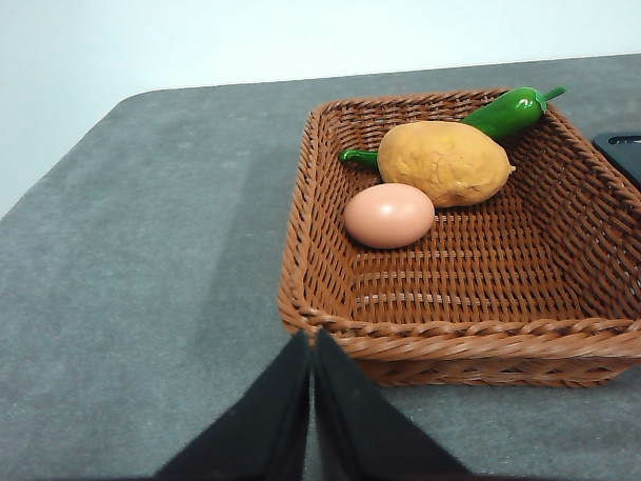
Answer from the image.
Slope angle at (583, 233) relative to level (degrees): 64 deg
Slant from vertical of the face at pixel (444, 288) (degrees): 89 deg
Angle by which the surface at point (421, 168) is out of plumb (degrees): 24 deg
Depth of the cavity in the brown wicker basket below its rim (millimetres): 52 millimeters
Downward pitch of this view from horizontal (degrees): 35 deg
